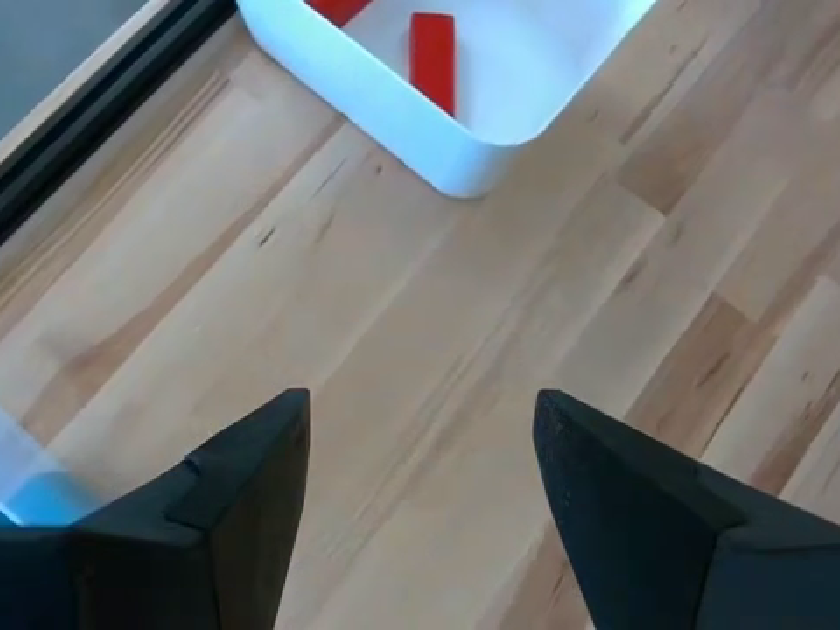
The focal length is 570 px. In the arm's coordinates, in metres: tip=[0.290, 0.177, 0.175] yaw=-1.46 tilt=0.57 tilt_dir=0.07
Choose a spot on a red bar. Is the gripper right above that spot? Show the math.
Red bar: at (440, 35)
Going straight down, the gripper lands at: (392, 438)
Gap right in the picture ≈ 0.028 m
Gap up in the picture ≈ 0.223 m
Picture right, in the arm's axes = (cos(yaw), sin(yaw)) = (cos(-1.46), sin(-1.46)) = (0.111, -0.994)
Picture up, in the arm's axes = (-sin(yaw), cos(yaw)) = (0.994, 0.111)
Move = gap right × picture right + gap up × picture up = 0.028 × (0.111, -0.994) + 0.223 × (0.994, 0.111) = (0.225, -0.003) m
New position = tip + move = (0.290, 0.177) + (0.225, -0.003) = (0.515, 0.174) m
Length of the move = √(0.225² + (-0.003)²) = 0.225 m
Lined up (within 0.02 m)? 0.225 ≥ 0.02, so no
